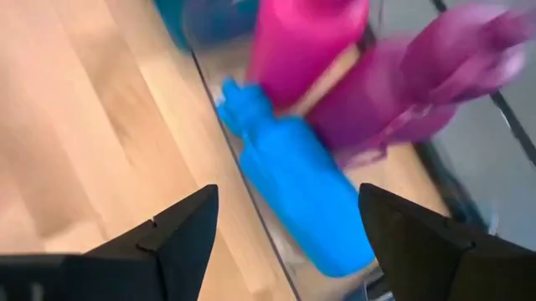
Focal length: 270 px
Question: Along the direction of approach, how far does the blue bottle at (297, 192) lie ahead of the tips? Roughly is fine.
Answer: Around 10 centimetres to go.

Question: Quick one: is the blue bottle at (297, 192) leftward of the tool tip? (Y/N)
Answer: N.

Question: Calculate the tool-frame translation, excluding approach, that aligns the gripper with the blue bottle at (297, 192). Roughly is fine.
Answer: The gripper should go 1 centimetre right and 6 centimetres down.

